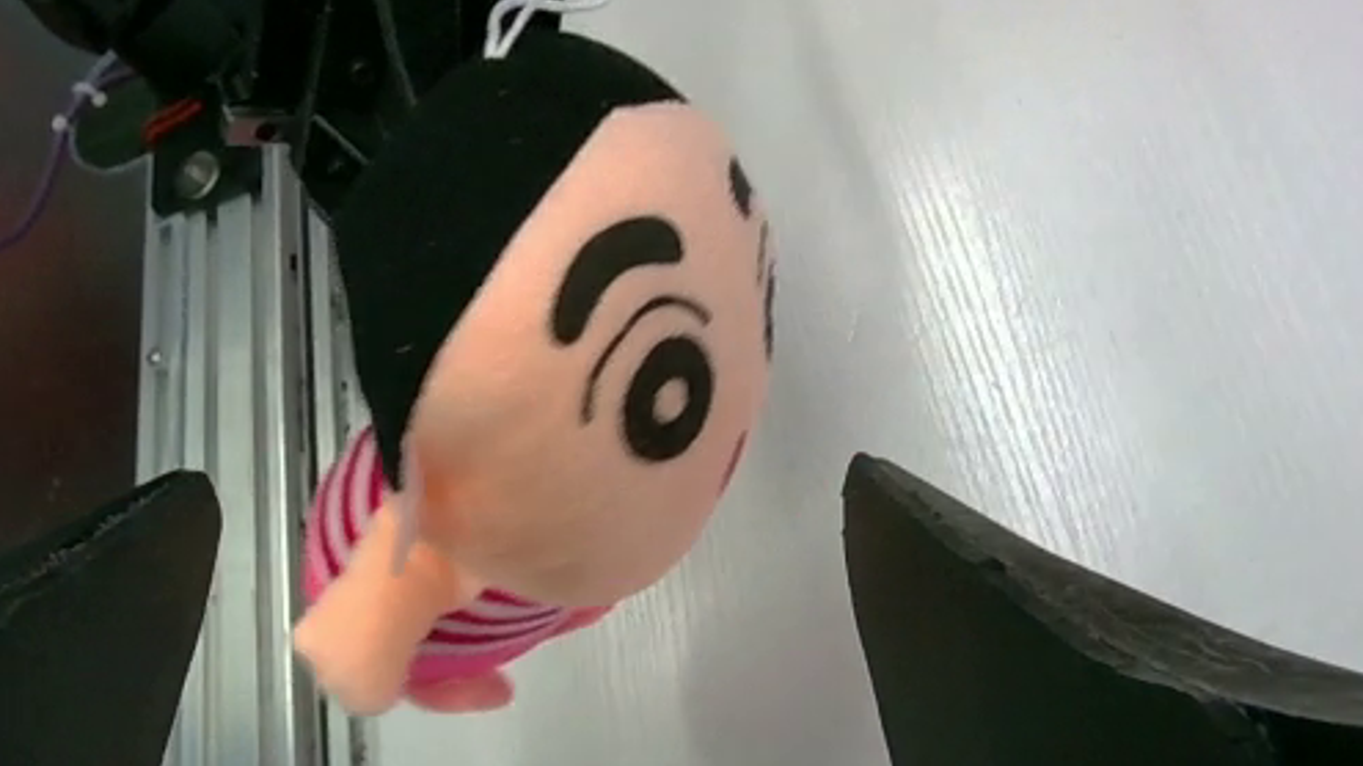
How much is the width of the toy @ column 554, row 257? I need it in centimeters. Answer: I'd say 7 centimeters.
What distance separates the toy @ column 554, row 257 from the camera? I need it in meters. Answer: I'd estimate 0.18 meters.
